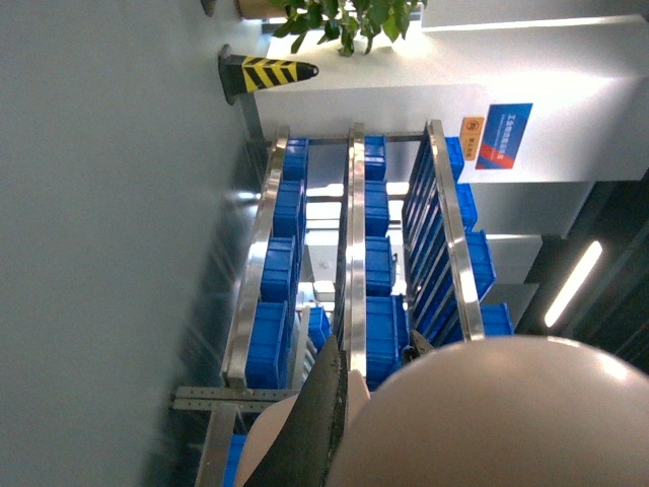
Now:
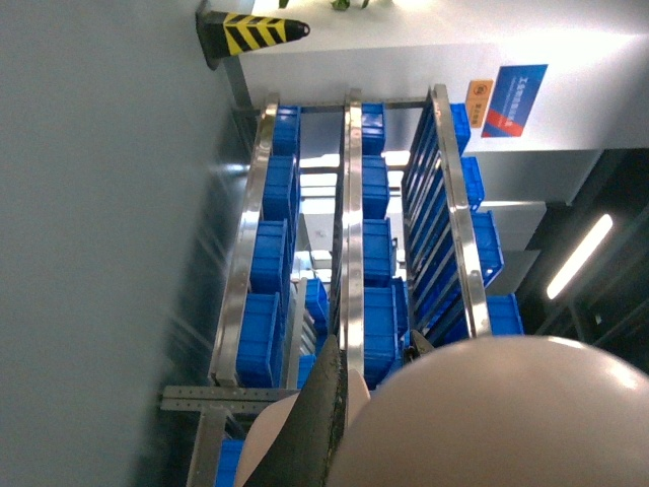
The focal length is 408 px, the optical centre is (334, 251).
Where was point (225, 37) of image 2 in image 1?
[243, 76]
